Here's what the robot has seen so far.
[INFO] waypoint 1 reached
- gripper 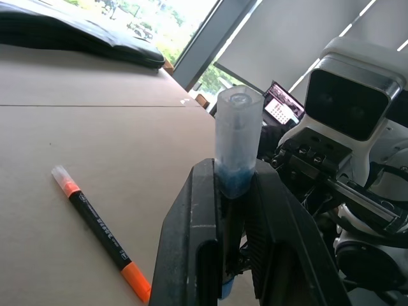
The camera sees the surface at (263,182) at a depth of 7.5 centimetres.
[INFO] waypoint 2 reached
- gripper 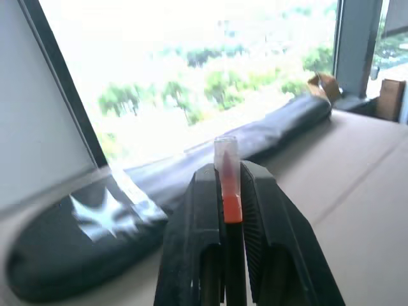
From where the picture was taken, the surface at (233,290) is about 8.3 centimetres away.
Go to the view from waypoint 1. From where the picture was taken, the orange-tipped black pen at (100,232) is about 21.9 centimetres away.
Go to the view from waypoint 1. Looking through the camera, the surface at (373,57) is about 12.7 centimetres away.
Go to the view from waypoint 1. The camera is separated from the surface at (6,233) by 17.8 centimetres.
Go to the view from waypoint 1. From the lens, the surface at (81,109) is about 35.5 centimetres away.
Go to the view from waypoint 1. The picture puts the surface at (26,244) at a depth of 18.1 centimetres.
